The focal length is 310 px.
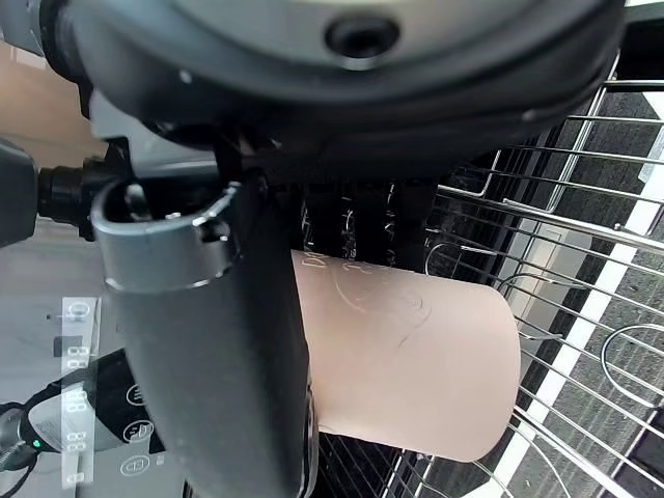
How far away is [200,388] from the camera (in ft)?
0.21

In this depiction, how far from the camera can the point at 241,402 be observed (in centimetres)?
6.6

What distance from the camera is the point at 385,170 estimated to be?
0.07m

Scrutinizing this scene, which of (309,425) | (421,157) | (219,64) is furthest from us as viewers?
(309,425)

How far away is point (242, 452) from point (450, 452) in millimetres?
85

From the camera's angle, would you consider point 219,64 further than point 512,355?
No

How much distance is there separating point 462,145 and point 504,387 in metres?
0.09

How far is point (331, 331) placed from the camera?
115 mm

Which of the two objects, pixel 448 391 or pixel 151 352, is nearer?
pixel 151 352

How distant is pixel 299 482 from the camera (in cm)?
8.4

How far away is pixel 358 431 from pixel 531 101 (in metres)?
0.11

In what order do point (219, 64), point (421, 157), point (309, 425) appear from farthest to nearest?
point (309, 425) > point (421, 157) > point (219, 64)

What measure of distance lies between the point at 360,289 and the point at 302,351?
0.04 metres

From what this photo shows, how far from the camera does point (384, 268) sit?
0.403ft

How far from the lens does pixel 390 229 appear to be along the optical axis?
5.21 inches

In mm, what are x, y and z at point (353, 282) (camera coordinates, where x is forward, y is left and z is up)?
(123, -9, -9)

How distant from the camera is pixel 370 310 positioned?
11.7 centimetres

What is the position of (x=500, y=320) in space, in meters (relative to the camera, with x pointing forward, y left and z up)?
(0.118, -0.064, -0.023)

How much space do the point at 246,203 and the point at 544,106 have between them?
0.177 feet

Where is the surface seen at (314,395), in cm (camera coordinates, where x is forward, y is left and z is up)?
(11.3, 0.6, -4.9)

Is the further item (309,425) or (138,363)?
(309,425)

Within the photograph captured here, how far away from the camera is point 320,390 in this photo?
11.4 cm
